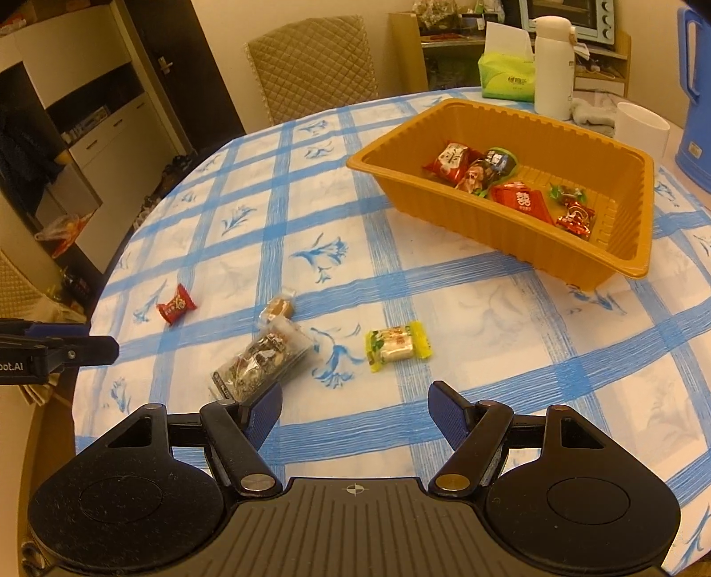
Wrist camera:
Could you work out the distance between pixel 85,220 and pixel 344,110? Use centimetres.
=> 206.0
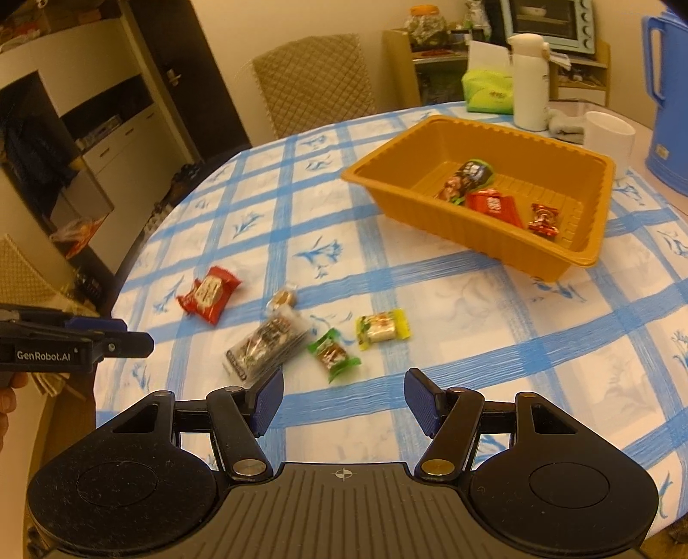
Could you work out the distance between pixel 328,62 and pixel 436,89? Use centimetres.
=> 51.5
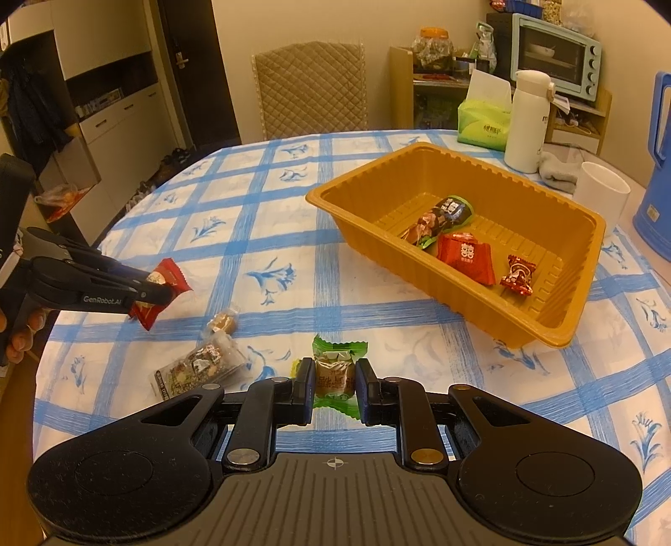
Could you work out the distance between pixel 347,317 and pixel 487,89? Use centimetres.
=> 54.6
